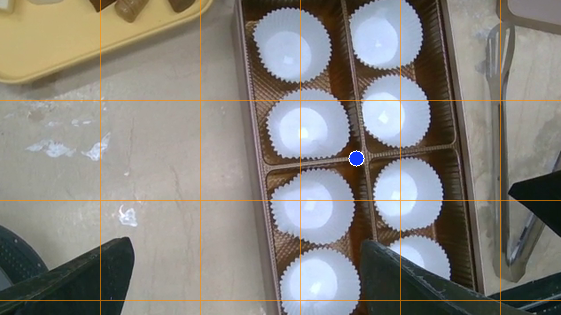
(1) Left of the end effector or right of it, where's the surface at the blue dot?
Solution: right
